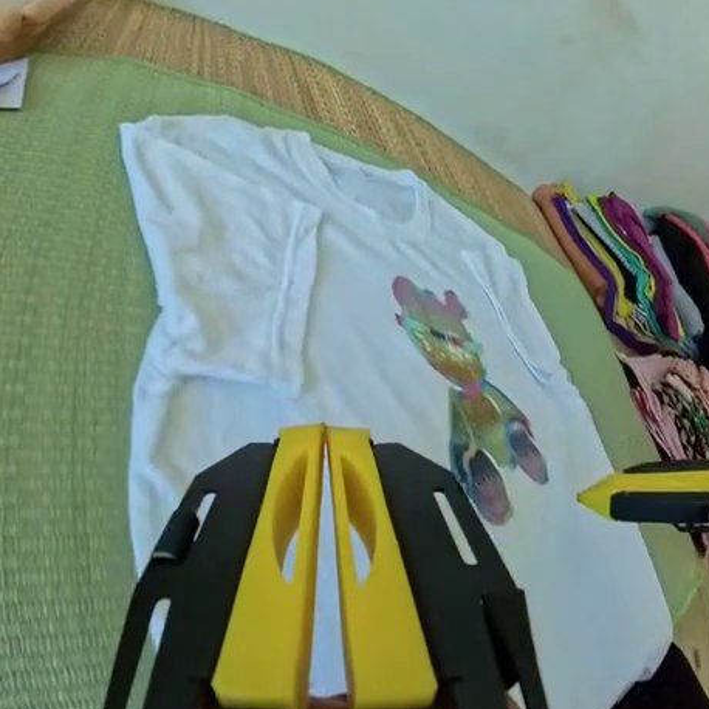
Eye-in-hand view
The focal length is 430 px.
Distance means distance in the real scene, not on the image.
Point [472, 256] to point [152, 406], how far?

It comes to 58.8 cm.

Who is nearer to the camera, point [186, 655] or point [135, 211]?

The closer one is point [186, 655].

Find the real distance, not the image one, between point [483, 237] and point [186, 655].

About 82.2 cm apart.

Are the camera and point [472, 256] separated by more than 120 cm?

Nope.

